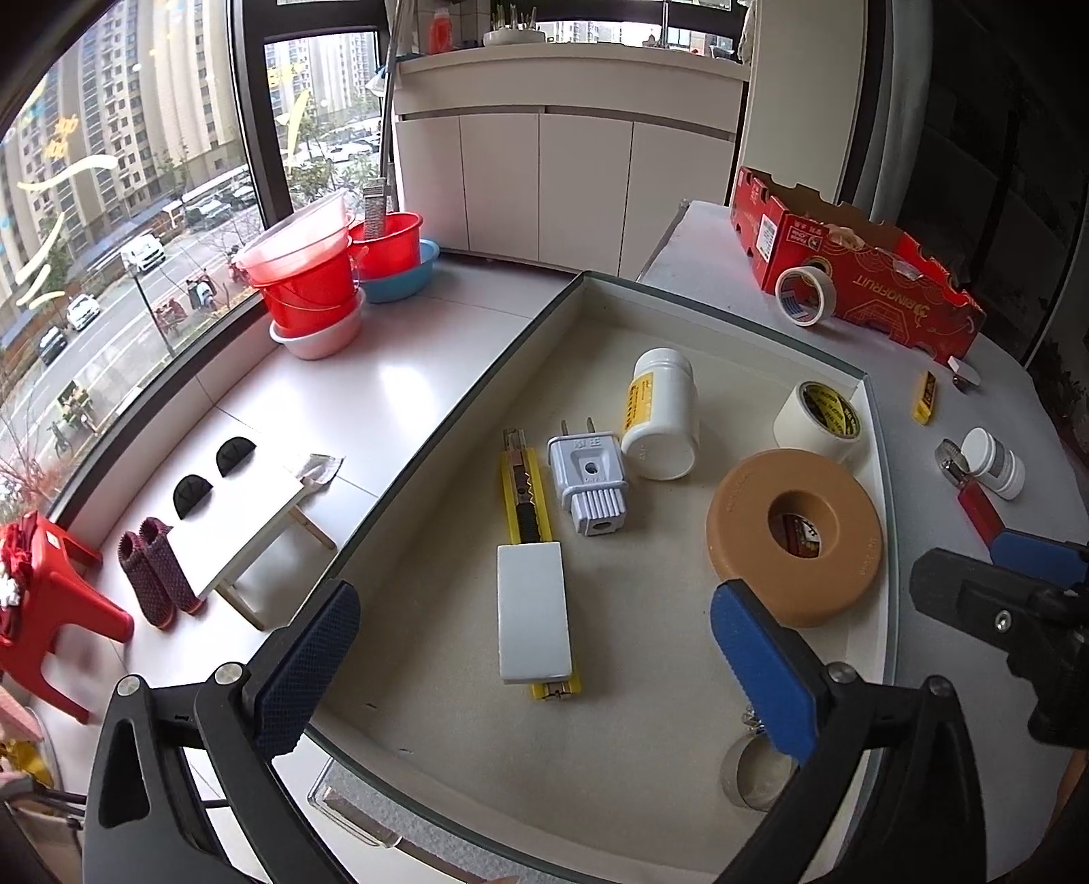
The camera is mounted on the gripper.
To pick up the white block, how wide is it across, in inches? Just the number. 0.9
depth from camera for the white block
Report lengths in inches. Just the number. 4.9
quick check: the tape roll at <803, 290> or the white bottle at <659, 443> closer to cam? white bottle
